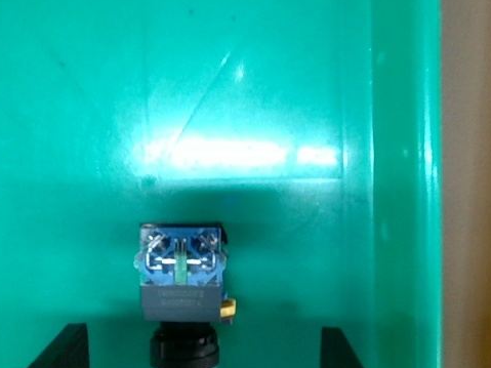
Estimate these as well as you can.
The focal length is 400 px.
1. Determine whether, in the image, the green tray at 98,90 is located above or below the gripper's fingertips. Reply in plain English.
In the image, the green tray at 98,90 is above the gripper's fingertips.
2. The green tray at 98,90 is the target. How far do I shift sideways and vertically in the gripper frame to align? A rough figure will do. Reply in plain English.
Shift 0.05 m to the left and 0.10 m up.
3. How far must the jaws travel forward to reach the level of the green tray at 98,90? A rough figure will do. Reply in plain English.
0.04 m ahead.
